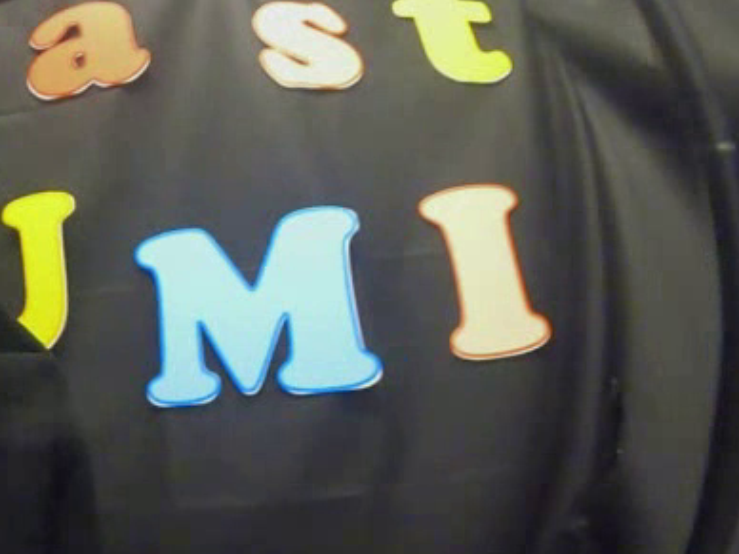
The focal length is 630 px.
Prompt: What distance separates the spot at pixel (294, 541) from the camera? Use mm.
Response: 819 mm

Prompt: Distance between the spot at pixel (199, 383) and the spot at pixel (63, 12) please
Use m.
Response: 0.868 m

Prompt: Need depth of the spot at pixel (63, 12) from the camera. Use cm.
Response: 101.8 cm

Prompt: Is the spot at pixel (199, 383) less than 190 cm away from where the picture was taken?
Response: yes

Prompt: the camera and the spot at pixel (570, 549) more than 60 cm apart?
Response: yes

